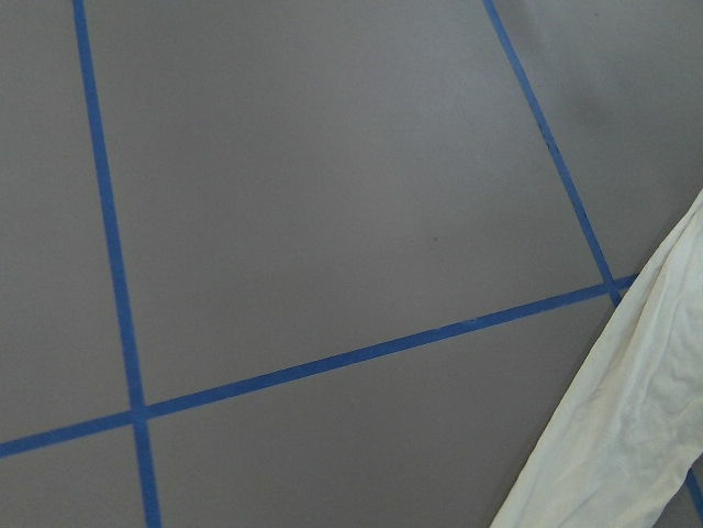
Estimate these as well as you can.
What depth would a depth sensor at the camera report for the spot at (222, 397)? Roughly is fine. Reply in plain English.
Along the camera's viewing axis, the spot at (222, 397) is 0.38 m out.
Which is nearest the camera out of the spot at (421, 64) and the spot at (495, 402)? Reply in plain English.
Depth-wise, of the spot at (421, 64) and the spot at (495, 402), the nearer is the spot at (495, 402).
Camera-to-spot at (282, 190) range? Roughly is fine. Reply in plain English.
The distance from the camera to the spot at (282, 190) is 0.44 m.
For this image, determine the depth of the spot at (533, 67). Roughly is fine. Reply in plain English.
From the look of it, the spot at (533, 67) is 0.52 m from the camera.
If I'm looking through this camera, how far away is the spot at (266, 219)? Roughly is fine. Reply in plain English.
The distance from the camera to the spot at (266, 219) comes out to 0.43 m.
